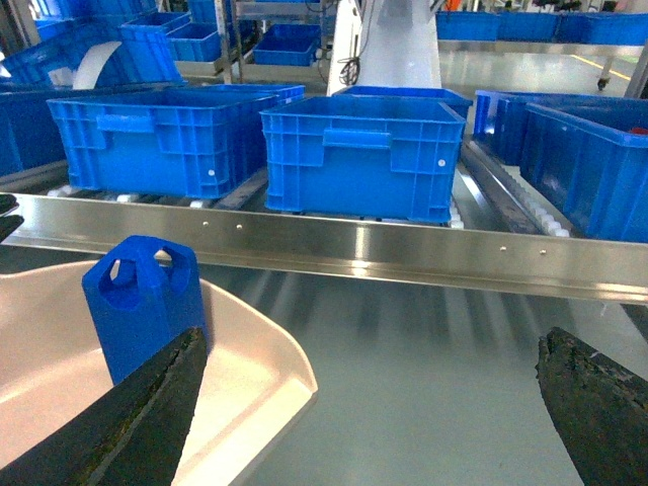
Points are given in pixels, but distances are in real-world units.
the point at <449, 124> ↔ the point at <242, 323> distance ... 47.5 cm
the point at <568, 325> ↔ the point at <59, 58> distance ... 148.1 cm
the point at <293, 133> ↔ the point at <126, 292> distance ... 47.5 cm
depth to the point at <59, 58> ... 109.1 cm
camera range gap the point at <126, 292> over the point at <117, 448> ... 13.9 cm
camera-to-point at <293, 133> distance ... 63.1 cm
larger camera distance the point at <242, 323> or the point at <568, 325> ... the point at <568, 325>
